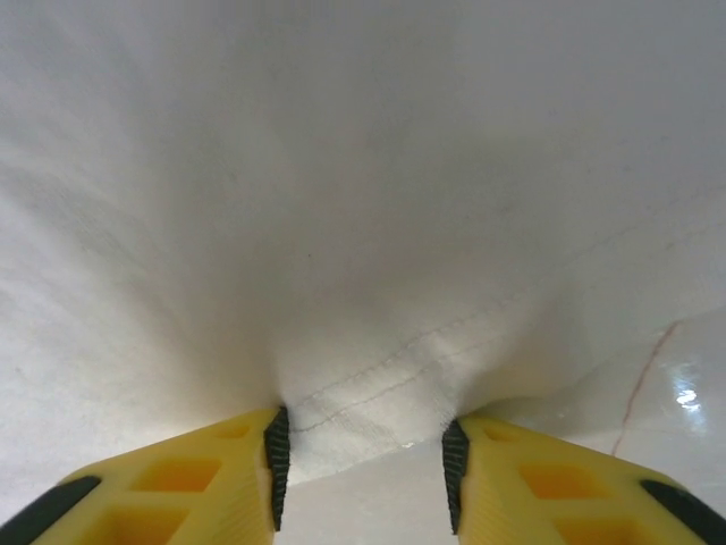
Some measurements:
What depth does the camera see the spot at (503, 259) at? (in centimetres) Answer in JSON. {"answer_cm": 7}
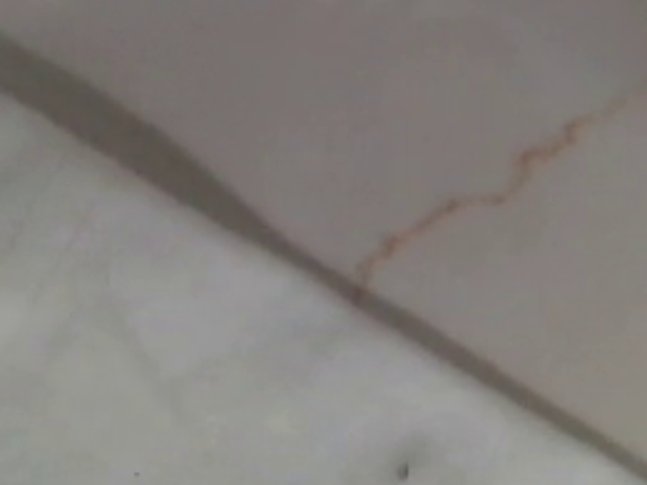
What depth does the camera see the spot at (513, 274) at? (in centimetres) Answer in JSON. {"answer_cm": 13}
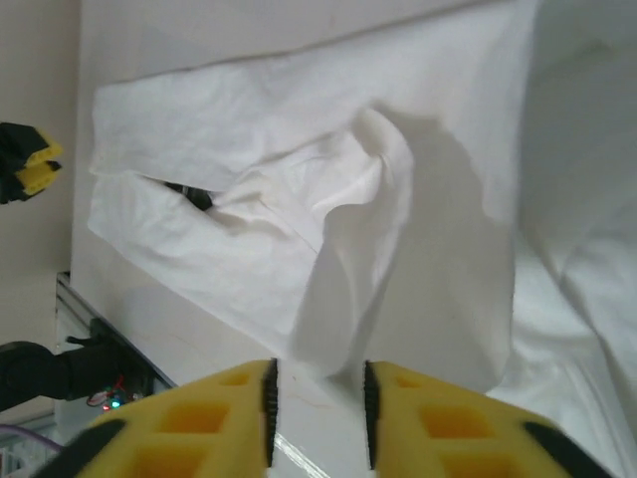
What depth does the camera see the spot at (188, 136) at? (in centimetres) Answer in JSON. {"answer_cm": 39}
